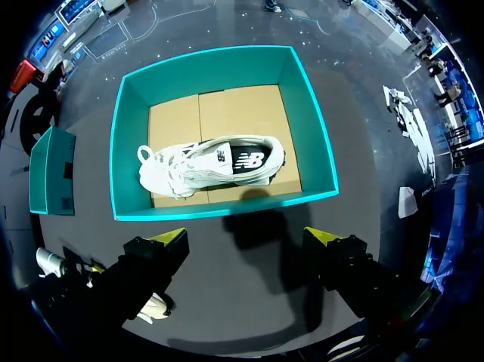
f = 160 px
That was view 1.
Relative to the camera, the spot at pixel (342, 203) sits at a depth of 355 mm.
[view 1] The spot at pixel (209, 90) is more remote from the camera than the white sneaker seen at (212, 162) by 111 mm.
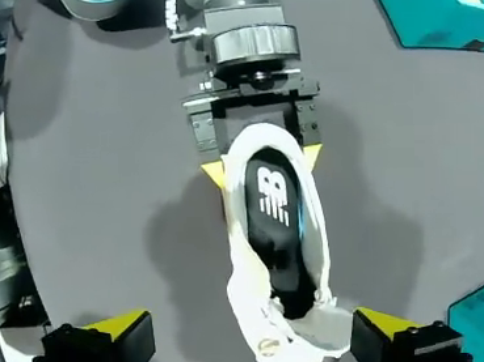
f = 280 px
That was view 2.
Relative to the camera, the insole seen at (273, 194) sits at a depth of 278 mm.
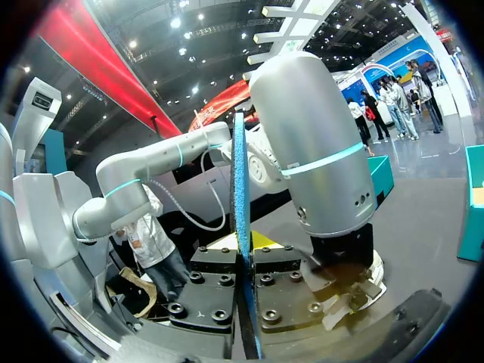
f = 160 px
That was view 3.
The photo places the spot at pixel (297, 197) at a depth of 149 mm.
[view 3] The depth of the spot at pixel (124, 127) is 5388 mm.
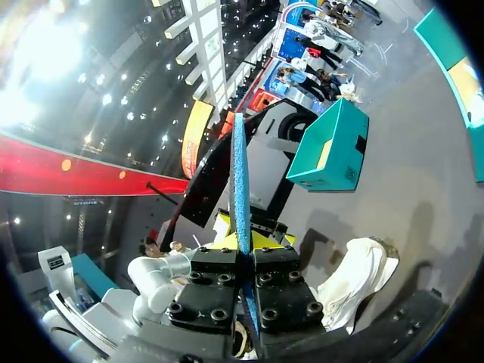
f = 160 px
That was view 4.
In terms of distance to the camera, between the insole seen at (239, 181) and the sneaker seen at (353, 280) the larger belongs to the sneaker.
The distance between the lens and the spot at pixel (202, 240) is 2587 mm.
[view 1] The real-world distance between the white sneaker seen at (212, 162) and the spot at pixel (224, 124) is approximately 145 mm.
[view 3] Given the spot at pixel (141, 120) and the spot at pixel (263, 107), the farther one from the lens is the spot at pixel (141, 120).
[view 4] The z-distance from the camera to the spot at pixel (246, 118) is 2809 mm.
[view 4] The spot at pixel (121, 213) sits 5506 mm from the camera.
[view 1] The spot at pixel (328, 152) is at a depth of 222 mm.
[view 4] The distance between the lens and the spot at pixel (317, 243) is 481 mm.
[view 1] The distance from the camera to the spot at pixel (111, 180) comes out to 202 mm.
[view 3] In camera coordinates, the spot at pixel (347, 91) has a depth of 5695 mm.
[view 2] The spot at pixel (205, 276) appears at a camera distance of 317 mm.
